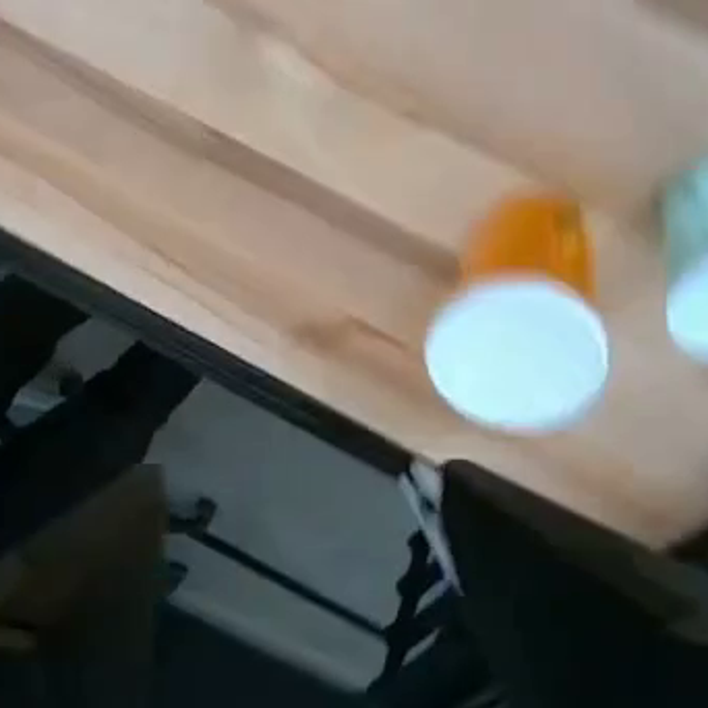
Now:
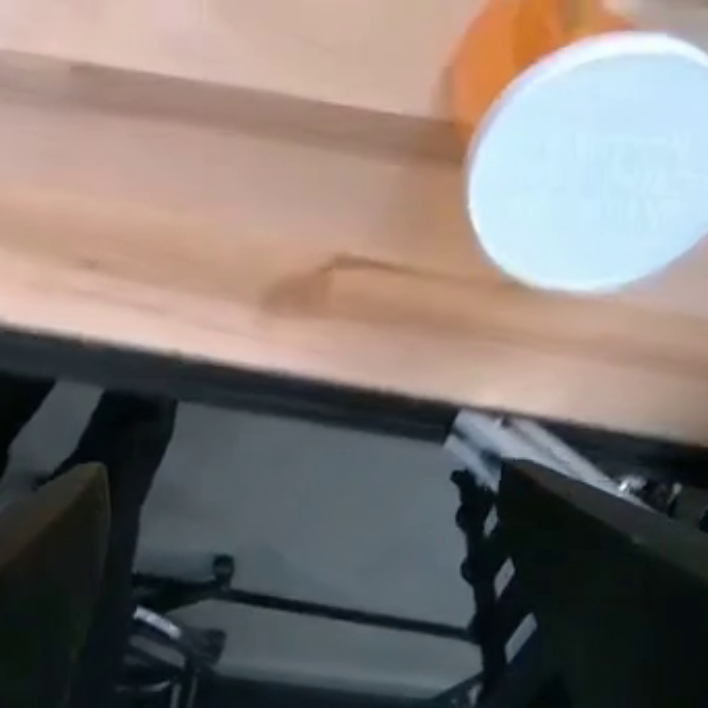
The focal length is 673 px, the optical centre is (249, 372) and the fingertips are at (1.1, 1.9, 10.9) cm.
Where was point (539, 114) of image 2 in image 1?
[484, 313]
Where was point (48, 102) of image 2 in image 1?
[182, 146]
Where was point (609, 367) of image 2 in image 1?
[537, 464]
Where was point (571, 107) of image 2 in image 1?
[507, 318]
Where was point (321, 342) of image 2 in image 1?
[329, 376]
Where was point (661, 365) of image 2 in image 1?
[575, 476]
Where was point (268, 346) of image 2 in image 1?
[286, 364]
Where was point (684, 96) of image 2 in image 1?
[574, 343]
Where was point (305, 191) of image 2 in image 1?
[345, 267]
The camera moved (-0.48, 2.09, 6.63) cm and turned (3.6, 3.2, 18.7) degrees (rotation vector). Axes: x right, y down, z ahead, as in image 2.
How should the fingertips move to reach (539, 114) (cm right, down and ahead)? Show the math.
Same point in image 1: (484, 313)
Lens distortion: small
Corrected for the turn = (484, 313) rotated by (-3.6, -3.2, -18.7) degrees = (418, 291)
Parallax in y = 291 - 114 = 177 px
Pixels from centre = 291 - 372 = -81 px
Depth = (focal length × move down - pixels from centre × move ahead) / parallax = (673 × 2.09 - (-81) × 6.63) / 177 = (1406.57 - (-537.03)) / 177 = 1943.6 / 177 = 11.0 cm
Right of the camera = (x - centre x) × depth / focal length = (539 - 249) × 11.0 / 673 = 4.7 cm
Down from the camera = (y - centre y) × depth / focal length = (114 - 372) × 11.0 / 673 = -4.2 cm
From the fingertips = (right, down, depth) - fingertips = (4.7, -4.2, 11.0) - (1.1, 1.9, 10.9) = (3.6, -6.1, 0.1) cm
Between the fingers? no
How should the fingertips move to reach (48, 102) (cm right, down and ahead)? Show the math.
Same point in image 1: (182, 146)
Lens distortion: small
Corrected for the turn = (182, 146) rotated by (-3.6, -3.2, -18.7) degrees = (84, 228)
Parallax in y = 228 - 102 = 126 px
Pixels from centre = 228 - 372 = -144 px
Depth = (focal length × move down - pixels from centre × move ahead) / parallax = (673 × 2.09 - (-144) × 6.63) / 126 = (1406.57 - (-954.72)) / 126 = 2361.29 / 126 = 18.7 cm
Right of the camera = (x - centre x) × depth / focal length = (48 - 249) × 18.7 / 673 = -5.6 cm
Down from the camera = (y - centre y) × depth / focal length = (102 - 372) × 18.7 / 673 = -7.5 cm
From the fingertips = (right, down, depth) - fingertips = (-5.6, -7.5, 18.7) - (1.1, 1.9, 10.9) = (-6.7, -9.4, 7.8) cm
Between the fingers? no
